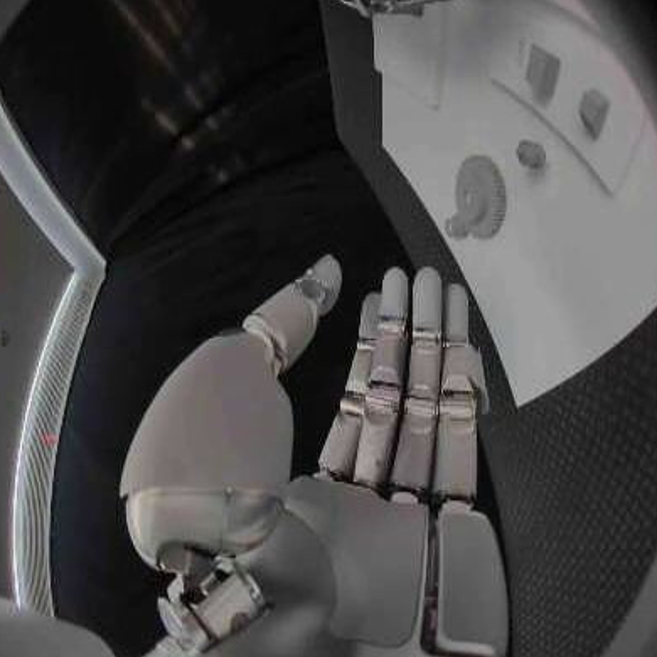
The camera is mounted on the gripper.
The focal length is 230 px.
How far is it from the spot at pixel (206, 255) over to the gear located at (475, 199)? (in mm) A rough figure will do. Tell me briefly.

1114 mm or so.

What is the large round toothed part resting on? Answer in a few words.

On the table

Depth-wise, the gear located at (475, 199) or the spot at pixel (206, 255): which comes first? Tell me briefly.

The gear located at (475, 199).

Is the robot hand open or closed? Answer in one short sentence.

The robot hand is open.

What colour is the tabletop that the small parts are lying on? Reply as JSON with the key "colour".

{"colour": "white"}

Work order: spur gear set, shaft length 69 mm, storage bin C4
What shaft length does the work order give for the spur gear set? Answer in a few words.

69 mm

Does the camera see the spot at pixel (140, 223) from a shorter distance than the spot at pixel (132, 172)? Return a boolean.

False

